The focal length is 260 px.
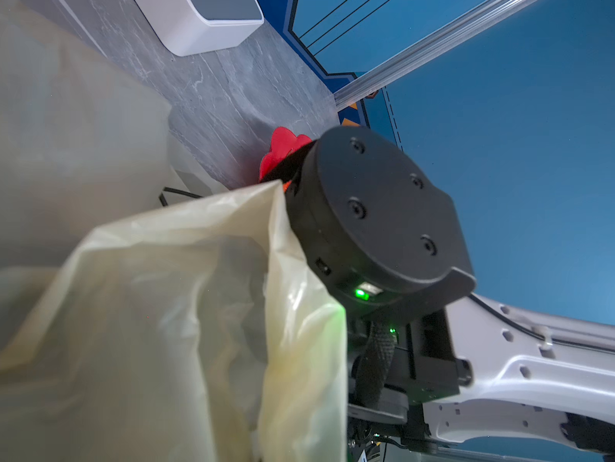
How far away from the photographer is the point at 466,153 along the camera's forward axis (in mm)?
698

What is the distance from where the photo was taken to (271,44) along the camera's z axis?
0.545m

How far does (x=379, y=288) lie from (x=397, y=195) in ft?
0.103

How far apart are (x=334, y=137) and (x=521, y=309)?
183mm

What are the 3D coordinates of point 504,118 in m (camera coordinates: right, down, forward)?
(0.503, -0.268, 0.656)

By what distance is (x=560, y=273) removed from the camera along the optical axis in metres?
0.594

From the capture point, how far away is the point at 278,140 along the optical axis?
1.234ft

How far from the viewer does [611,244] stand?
553 mm

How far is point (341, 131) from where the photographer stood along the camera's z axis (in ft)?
0.297

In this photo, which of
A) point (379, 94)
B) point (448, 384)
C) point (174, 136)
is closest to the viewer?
point (448, 384)

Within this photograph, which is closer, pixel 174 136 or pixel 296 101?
pixel 174 136

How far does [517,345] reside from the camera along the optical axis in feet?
0.517

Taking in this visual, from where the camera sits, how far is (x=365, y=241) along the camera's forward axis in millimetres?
73

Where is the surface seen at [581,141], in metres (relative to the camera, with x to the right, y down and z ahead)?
(0.618, -0.189, 0.581)

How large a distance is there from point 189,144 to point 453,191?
0.679 meters

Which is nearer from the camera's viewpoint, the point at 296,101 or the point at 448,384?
the point at 448,384

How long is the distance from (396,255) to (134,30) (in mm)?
355

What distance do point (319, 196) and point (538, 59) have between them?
2.854 ft

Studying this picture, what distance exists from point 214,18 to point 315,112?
393 mm

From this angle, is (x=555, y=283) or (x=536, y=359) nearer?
(x=536, y=359)

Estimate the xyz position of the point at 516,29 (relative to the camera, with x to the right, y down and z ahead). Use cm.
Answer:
(52.9, -47.5, 64.7)

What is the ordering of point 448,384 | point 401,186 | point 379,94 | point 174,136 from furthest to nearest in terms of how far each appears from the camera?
point 379,94 > point 174,136 > point 448,384 > point 401,186

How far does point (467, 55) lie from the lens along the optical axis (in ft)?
2.304
